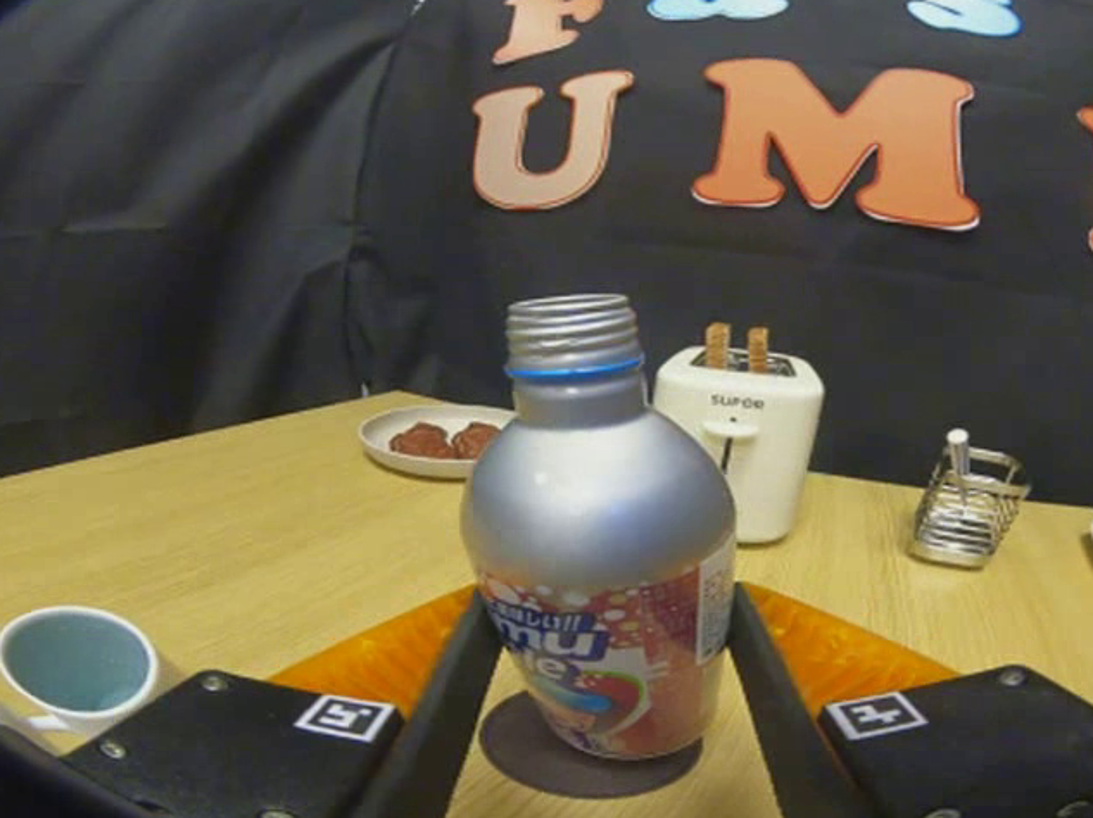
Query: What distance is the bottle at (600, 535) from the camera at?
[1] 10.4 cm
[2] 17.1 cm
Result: [1]
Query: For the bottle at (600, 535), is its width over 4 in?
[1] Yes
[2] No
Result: [2]
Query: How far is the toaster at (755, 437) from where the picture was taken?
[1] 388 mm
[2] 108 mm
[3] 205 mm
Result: [1]
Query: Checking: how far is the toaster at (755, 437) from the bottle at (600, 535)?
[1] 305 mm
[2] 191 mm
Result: [1]
